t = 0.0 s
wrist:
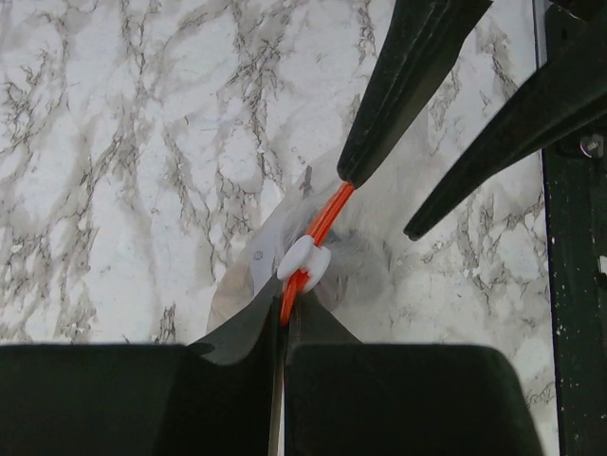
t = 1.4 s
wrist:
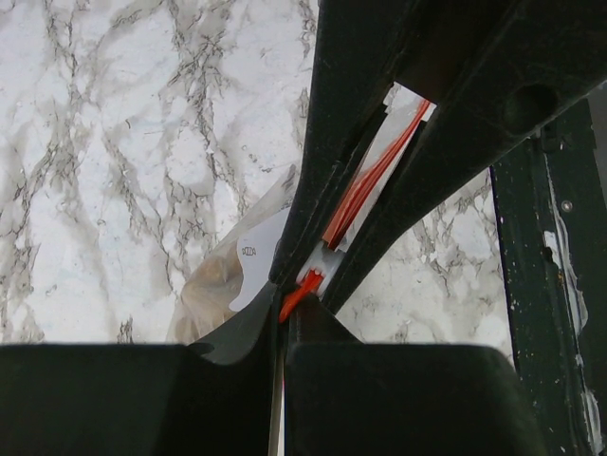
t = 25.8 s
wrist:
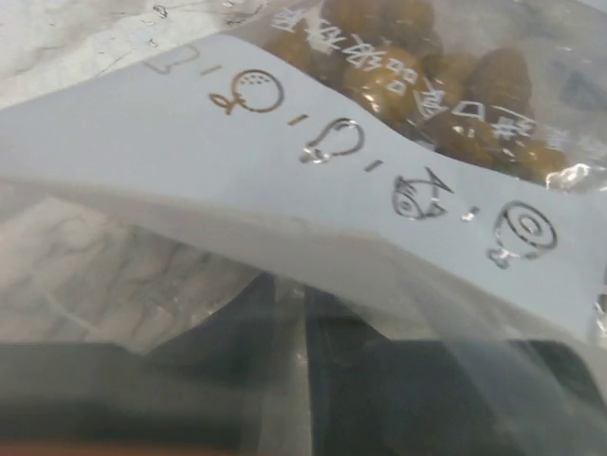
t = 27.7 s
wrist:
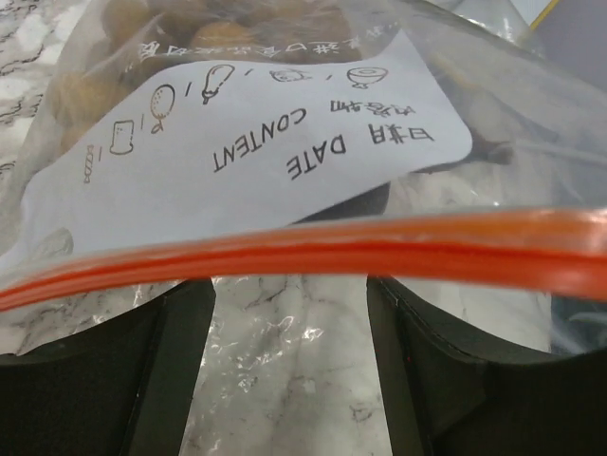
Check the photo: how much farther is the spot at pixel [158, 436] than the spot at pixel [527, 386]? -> 0.047 m
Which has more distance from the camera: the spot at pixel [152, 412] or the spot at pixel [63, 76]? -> the spot at pixel [63, 76]
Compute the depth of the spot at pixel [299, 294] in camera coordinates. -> 0.190 m
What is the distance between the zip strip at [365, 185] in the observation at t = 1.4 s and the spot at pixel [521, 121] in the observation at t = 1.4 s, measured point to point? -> 0.054 m
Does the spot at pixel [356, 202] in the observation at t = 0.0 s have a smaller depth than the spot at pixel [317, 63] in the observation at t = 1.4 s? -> no
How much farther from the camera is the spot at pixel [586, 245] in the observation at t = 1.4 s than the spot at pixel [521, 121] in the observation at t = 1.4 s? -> 0.326 m
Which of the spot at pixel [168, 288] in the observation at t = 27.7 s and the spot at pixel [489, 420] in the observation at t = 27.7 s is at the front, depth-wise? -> the spot at pixel [489, 420] in the observation at t = 27.7 s
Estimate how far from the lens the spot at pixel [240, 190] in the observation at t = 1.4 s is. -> 0.393 m
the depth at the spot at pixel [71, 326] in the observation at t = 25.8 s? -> 0.123 m
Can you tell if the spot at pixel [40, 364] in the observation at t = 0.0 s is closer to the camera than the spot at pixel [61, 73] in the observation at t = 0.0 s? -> yes
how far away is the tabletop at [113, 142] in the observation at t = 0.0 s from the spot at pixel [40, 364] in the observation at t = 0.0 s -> 0.452 m
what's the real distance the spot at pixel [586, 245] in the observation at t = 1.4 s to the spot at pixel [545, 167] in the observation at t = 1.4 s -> 0.095 m
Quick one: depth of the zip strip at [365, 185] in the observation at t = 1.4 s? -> 0.117 m
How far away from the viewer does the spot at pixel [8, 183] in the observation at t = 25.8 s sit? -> 0.132 m
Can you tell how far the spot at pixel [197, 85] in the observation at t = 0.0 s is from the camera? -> 0.439 m
